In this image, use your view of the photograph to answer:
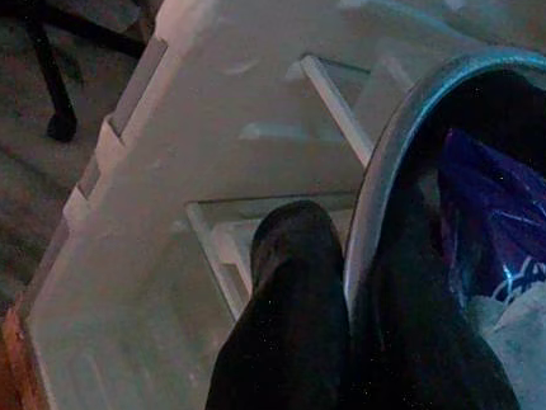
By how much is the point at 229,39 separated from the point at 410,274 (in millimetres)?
236

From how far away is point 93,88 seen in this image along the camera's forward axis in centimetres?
103.8

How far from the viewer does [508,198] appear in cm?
10.9

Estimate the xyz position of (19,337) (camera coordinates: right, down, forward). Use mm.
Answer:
(-292, 153, 599)

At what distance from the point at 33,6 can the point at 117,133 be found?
31.82 inches

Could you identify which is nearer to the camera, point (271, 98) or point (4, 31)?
point (271, 98)

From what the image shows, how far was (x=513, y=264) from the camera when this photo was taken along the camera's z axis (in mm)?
101

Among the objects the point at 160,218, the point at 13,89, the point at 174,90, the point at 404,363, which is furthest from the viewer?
the point at 13,89

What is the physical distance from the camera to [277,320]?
63 millimetres

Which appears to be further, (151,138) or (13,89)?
(13,89)

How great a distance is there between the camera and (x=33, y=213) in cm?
83.2

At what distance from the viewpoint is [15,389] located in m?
0.615

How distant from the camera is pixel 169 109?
0.310 meters

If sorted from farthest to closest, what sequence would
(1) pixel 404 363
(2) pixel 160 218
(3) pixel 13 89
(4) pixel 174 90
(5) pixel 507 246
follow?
(3) pixel 13 89 → (2) pixel 160 218 → (4) pixel 174 90 → (5) pixel 507 246 → (1) pixel 404 363

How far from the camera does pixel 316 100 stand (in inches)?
13.68

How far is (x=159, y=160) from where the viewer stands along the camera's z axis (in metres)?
0.346

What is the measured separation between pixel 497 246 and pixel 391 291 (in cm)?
4.5

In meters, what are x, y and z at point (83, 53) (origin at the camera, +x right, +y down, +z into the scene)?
(-0.395, -0.314, 1.083)

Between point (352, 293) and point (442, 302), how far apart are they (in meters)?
0.014

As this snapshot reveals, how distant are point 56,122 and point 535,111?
905mm

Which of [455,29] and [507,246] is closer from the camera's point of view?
[507,246]

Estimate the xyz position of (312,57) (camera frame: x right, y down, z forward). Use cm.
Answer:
(2.4, -8.8, 30.6)

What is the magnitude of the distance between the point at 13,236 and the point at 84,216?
0.500 metres
